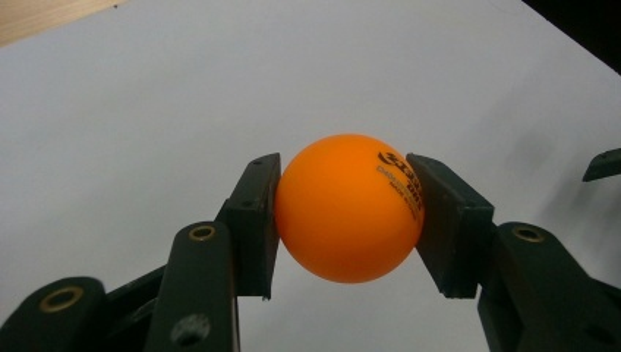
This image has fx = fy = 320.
* **the surface at (287, 330) camera depth:** 188 millimetres
* **depth at the surface at (157, 49):** 248 millimetres
* **line length the surface at (318, 338) to the surface at (498, 112):** 264 millimetres
* **the surface at (498, 112) rearward offset from the surface at (85, 47):** 70 millimetres
* **lens-to-surface at (299, 192) distance:** 85 millimetres
* **distance from camera to the surface at (318, 338):** 190 millimetres
* **the surface at (68, 169) z-depth:** 199 millimetres
* **real distance the surface at (85, 47) to the surface at (157, 49):** 50 millimetres
